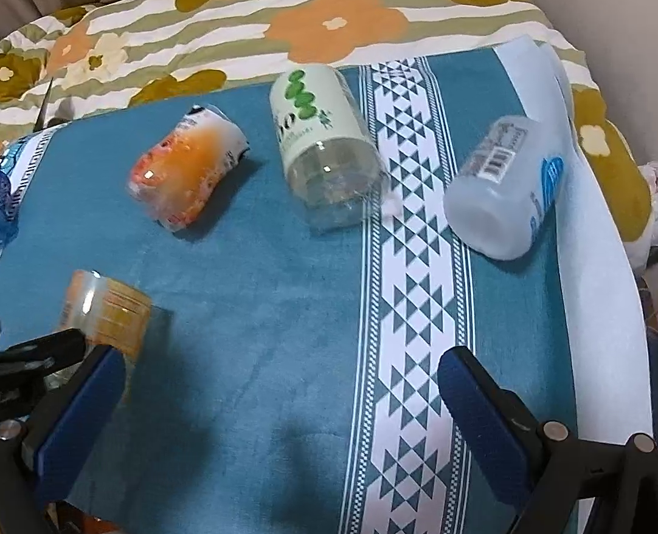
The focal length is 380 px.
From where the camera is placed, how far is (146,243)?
269 millimetres

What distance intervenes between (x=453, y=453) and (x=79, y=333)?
216 mm

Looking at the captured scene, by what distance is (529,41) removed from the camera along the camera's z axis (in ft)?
0.855

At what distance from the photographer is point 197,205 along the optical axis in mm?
246

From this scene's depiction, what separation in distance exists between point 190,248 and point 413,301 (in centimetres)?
16.0

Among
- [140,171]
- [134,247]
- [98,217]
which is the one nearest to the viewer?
[140,171]

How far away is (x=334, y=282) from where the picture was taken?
0.765 feet

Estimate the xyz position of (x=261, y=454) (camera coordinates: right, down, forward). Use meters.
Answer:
(-0.036, 0.110, 0.196)

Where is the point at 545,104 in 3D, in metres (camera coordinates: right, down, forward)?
(0.167, -0.116, 0.227)

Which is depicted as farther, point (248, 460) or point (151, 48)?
point (151, 48)

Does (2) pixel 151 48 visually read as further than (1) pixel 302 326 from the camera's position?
Yes

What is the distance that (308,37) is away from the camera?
61.8 centimetres

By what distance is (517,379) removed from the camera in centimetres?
19.1

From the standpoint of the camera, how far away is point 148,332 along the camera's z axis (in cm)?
23.7

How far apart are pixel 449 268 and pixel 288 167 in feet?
0.383

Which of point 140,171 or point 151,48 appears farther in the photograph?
point 151,48

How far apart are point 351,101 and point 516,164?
113mm

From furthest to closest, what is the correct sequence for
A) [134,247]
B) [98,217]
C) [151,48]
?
[151,48], [98,217], [134,247]

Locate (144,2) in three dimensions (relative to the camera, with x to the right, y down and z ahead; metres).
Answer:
(-0.537, -0.808, 0.822)

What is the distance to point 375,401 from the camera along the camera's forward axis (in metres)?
0.200

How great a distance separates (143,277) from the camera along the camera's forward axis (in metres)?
0.256

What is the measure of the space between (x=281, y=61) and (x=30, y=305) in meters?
0.574

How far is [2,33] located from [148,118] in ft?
5.280
